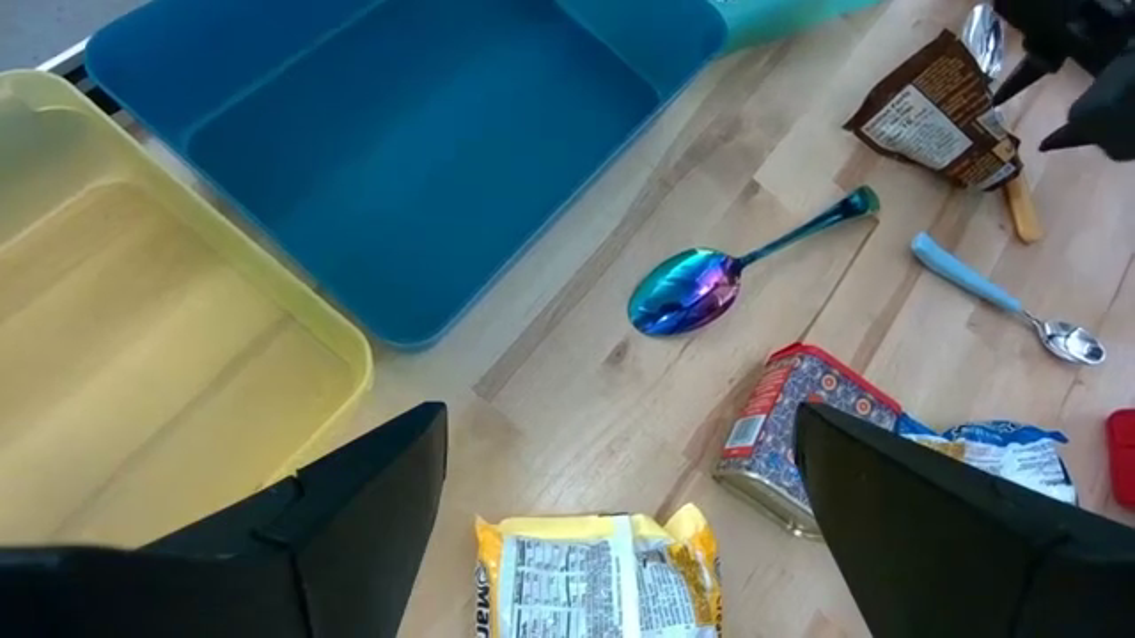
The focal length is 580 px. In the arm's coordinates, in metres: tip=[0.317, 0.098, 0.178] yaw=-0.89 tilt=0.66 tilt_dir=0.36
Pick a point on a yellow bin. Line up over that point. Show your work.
Yellow bin: at (187, 371)
Where the gripper would land: (505, 464)
Error right in the image ~ -0.149 m
Error up in the image ~ 0.041 m
Image right, in the arm's axes = (cos(yaw), sin(yaw)) = (cos(-0.89), sin(-0.89)) = (0.629, -0.777)
Image up, in the arm's axes = (-sin(yaw), cos(yaw)) = (0.777, 0.629)
Move = error right * image right + error up * image up = -0.149 * (0.629, -0.777) + 0.041 * (0.777, 0.629) = (-0.062, 0.142) m
Target = tip + move = (0.317, 0.098) + (-0.062, 0.142) = (0.255, 0.240) m
Length of the move = sqrt((-0.062)**2 + 0.142**2) = 0.155 m
Lined up before moving (within 0.02 m)? 0.155 >= 0.02, so no
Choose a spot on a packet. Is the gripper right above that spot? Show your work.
Packet: at (586, 576)
Where the gripper would land: (505, 464)
Error right in the image ~ 0.034 m
Error up in the image ~ -0.049 m
Image right, in the arm's axes = (cos(yaw), sin(yaw)) = (cos(-0.89), sin(-0.89)) = (0.629, -0.777)
Image up, in the arm's axes = (-sin(yaw), cos(yaw)) = (0.777, 0.629)
Move = error right * image right + error up * image up = 0.034 * (0.629, -0.777) + (-0.049) * (0.777, 0.629) = (-0.017, -0.057) m
Target = tip + move = (0.317, 0.098) + (-0.017, -0.057) = (0.300, 0.041) m
Length of the move = sqrt((-0.017)**2 + (-0.057)**2) = 0.059 m
Lined up (within 0.02 m)? 0.059 >= 0.02, so no
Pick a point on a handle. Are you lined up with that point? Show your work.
Handle: at (947, 266)
Where the gripper would land: (505, 464)
Error right in the image ~ 0.291 m
Error up in the image ~ 0.129 m
Image right, in the arm's axes = (cos(yaw), sin(yaw)) = (cos(-0.89), sin(-0.89)) = (0.629, -0.777)
Image up, in the arm's axes = (-sin(yaw), cos(yaw)) = (0.777, 0.629)
Move = error right * image right + error up * image up = 0.291 * (0.629, -0.777) + 0.129 * (0.777, 0.629) = (0.283, -0.145) m
Target = tip + move = (0.317, 0.098) + (0.283, -0.145) = (0.600, -0.047) m
Length of the move = sqrt(0.283**2 + (-0.145)**2) = 0.318 m
Lined up (within 0.02 m)? 0.318 >= 0.02, so no
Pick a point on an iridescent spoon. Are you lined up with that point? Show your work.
Iridescent spoon: at (687, 291)
Where the gripper would land: (505, 464)
Error right in the image ~ 0.097 m
Error up in the image ~ 0.094 m
Image right, in the arm's axes = (cos(yaw), sin(yaw)) = (cos(-0.89), sin(-0.89)) = (0.629, -0.777)
Image up, in the arm's axes = (-sin(yaw), cos(yaw)) = (0.777, 0.629)
Move = error right * image right + error up * image up = 0.097 * (0.629, -0.777) + 0.094 * (0.777, 0.629) = (0.134, -0.016) m
Target = tip + move = (0.317, 0.098) + (0.134, -0.016) = (0.451, 0.082) m
Length of the move = sqrt(0.134**2 + (-0.016)**2) = 0.135 m
Lined up (within 0.02 m)? 0.135 >= 0.02, so no
